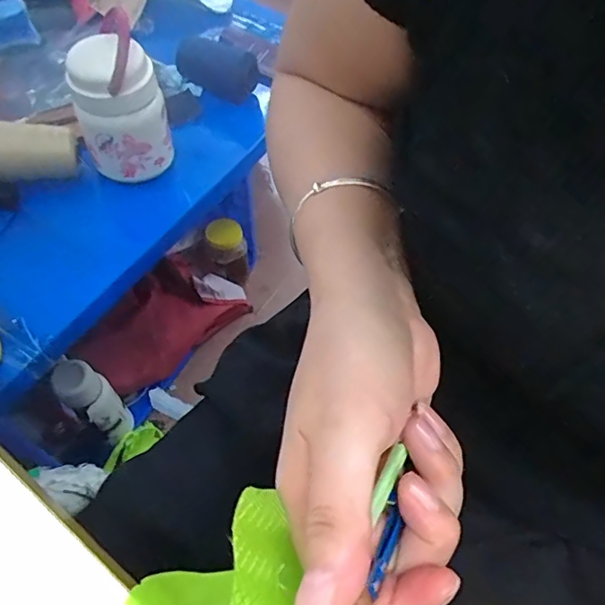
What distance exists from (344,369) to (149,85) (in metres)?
0.49

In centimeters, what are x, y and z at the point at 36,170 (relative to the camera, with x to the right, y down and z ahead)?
(-31.1, -15.4, 60.3)

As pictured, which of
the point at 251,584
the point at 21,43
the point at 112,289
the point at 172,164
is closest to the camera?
the point at 251,584

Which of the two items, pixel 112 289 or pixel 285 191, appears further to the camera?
pixel 112 289

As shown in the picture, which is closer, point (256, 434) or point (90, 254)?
point (256, 434)

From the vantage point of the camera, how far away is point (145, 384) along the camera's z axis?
940mm

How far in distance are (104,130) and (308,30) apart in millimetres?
333

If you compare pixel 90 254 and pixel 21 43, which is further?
pixel 21 43

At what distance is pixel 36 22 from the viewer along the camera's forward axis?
0.74 meters

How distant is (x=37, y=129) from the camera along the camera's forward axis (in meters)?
0.57

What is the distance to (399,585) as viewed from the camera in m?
0.17

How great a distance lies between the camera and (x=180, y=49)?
30.22 inches

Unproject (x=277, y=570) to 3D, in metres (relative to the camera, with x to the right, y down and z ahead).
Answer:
(-0.009, 0.096, 0.180)

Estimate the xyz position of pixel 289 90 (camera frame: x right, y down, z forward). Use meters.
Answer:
(-0.008, -0.132, 0.318)

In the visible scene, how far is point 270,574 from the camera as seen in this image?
0.18 metres

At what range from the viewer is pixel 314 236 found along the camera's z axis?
234 mm

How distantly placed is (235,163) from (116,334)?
39.3 cm

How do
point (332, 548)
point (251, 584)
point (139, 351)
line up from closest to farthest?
point (332, 548)
point (251, 584)
point (139, 351)

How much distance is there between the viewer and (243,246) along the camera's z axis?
104.1 centimetres

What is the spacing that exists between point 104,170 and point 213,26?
37.3 centimetres

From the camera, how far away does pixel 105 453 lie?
2.841 ft

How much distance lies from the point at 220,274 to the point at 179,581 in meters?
0.83

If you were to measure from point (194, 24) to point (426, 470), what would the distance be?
2.648 ft
